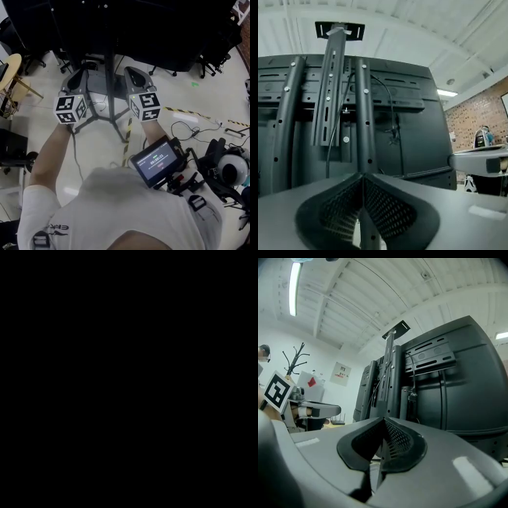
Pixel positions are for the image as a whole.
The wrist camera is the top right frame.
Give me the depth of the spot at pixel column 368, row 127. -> 28.0 cm.
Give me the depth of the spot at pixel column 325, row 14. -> 91.4 cm.
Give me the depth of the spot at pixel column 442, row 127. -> 54.2 cm.
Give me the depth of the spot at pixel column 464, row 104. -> 329.5 cm.
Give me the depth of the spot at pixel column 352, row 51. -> 173.3 cm.
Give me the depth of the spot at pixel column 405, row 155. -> 43.5 cm.
